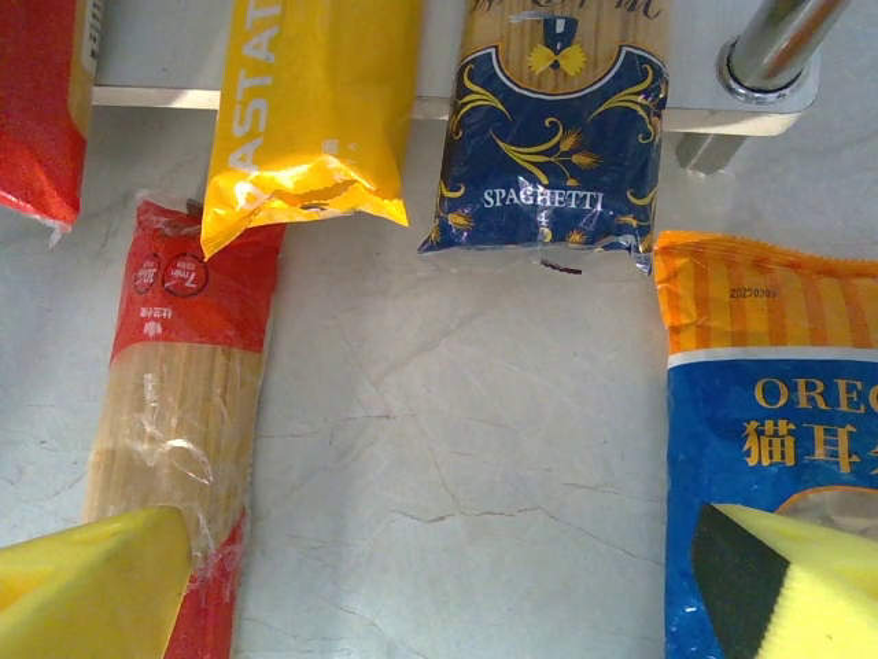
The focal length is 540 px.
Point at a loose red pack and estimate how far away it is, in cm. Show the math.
Position in the image: (179, 412)
Edge pixels: (100, 418), (252, 438)
Apparent size = √((252 − 100)² + (438 − 418)²) = 153 px
Physical size ≈ 7.0 cm
Distance from the camera = focal length × physical size ÷ apparent size = 540 × 7.0 ÷ 153 = 24.7 cm
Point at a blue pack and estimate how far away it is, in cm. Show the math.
Position in the image: (548, 151)
Edge pixels: (449, 118), (659, 136)
Apparent size = √((659 − 449)² + (136 − 118)²) = 211 px
Physical size ≈ 7.2 cm
Distance from the camera = focal length × physical size ÷ apparent size = 540 × 7.2 ÷ 211 = 18.4 cm
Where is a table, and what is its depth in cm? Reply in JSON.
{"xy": [453, 412], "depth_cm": 26.0}
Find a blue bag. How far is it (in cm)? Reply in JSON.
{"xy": [768, 455], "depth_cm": 18.7}
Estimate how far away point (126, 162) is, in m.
0.31
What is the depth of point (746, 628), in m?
0.08
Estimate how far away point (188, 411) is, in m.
0.25
